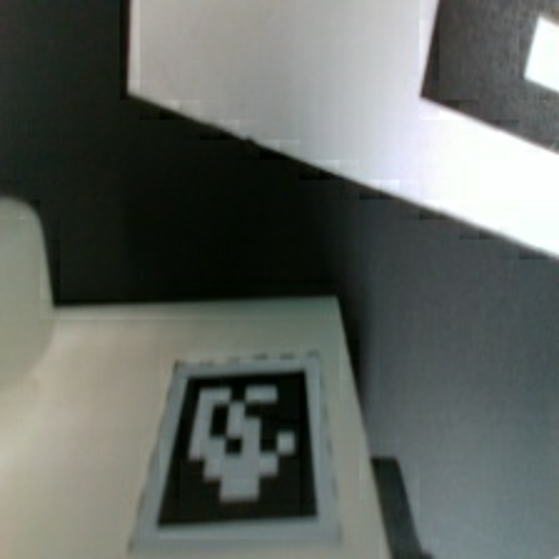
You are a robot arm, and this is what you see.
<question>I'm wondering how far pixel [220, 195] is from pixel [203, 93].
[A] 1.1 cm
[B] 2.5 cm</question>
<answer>A</answer>
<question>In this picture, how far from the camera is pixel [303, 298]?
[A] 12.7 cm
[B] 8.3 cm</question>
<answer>B</answer>
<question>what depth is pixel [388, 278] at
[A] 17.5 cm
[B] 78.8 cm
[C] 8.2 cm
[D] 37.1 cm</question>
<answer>C</answer>
